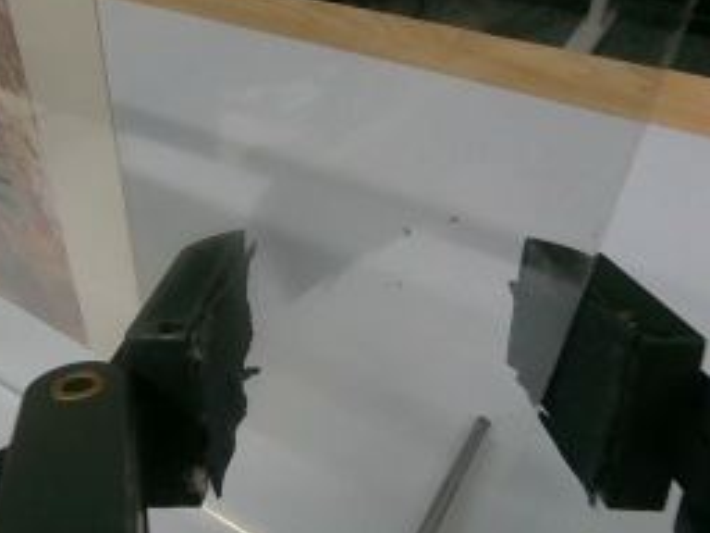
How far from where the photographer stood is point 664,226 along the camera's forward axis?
26.2cm

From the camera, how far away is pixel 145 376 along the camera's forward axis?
7.6cm

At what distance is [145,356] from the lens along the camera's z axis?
0.247ft

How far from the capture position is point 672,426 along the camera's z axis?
79 millimetres

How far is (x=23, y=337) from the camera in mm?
232

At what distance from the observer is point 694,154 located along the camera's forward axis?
0.292m

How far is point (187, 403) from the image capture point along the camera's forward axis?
0.077 metres
